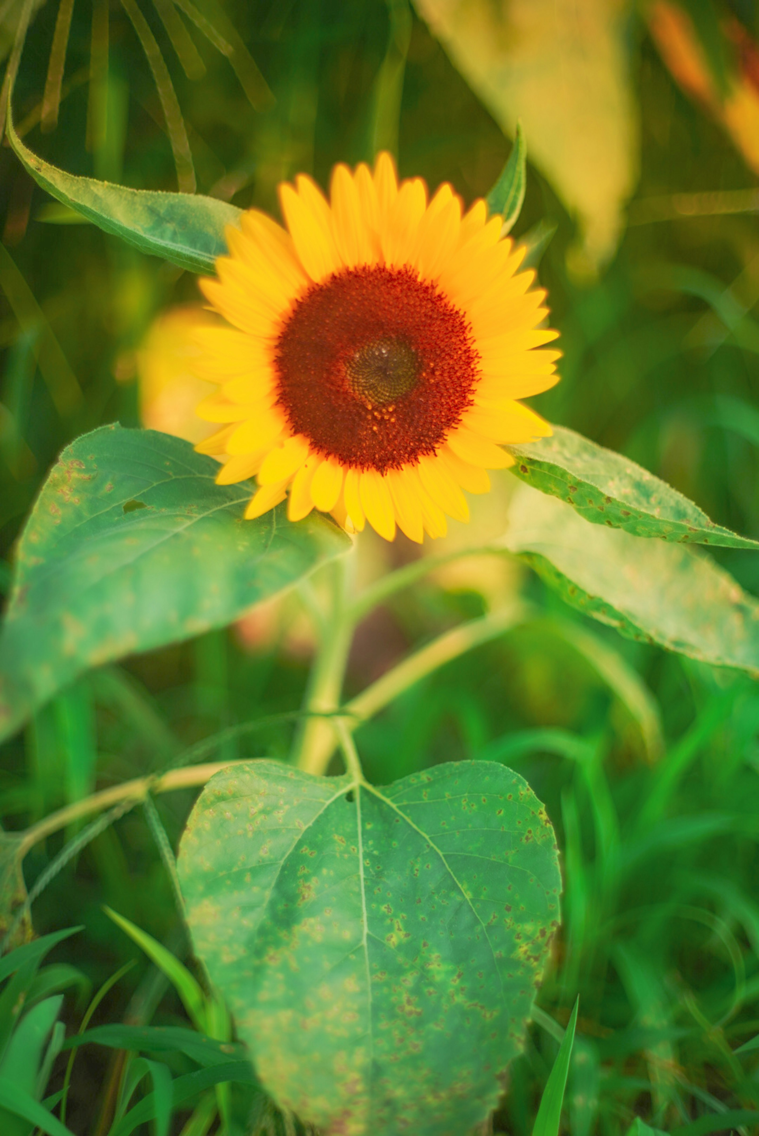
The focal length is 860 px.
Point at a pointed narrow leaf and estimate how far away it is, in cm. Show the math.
Position in the image: (168, 968)
Edges: (109, 908), (205, 1025)
Size in pixels = sqrt((205 - 109)^2 + (1025 - 908)^2) = 151 px
True size: about 5.5 cm
Depth = focal length * true size / size in pixels = 860 * 5.5 / 151 = 31.3 cm
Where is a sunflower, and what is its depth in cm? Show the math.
Position in the image: (370, 351)
Edges: (343, 525), (391, 160)
Size in pixels = sqrt((391 - 343)^2 + (525 - 160)^2) = 368 px
True size: about 12.2 cm
Depth = focal length * true size / size in pixels = 860 * 12.2 / 368 = 28.5 cm
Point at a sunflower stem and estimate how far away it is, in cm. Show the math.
Position in the image: (327, 675)
Edges: (309, 770), (352, 552)
Size in pixels = sqrt((352 - 309)^2 + (770 - 552)^2) = 222 px
True size: about 9.3 cm
Depth = focal length * true size / size in pixels = 860 * 9.3 / 222 = 36.0 cm
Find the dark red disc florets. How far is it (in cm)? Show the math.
Position in the image: (375, 367)
Edges: (336, 274), (414, 460)
Size in pixels = sqrt((414 - 336)^2 + (460 - 274)^2) = 202 px
True size: about 6.8 cm
Depth = focal length * true size / size in pixels = 860 * 6.8 / 202 = 29.0 cm
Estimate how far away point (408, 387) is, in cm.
30.0
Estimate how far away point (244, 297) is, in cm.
27.4
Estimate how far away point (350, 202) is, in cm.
27.5
